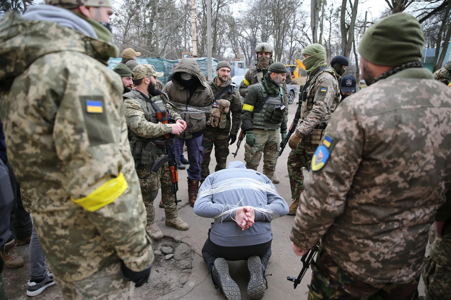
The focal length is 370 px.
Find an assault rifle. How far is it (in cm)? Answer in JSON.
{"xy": [170, 153], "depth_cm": 314.3}
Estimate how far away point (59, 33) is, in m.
1.31
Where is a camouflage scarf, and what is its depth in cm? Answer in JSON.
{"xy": [397, 70], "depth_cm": 152.2}
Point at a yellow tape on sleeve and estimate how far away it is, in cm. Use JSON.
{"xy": [103, 194], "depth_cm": 131.2}
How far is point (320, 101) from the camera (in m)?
3.21
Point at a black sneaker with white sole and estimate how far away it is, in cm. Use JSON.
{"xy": [255, 278], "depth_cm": 227.1}
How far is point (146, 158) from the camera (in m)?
2.94
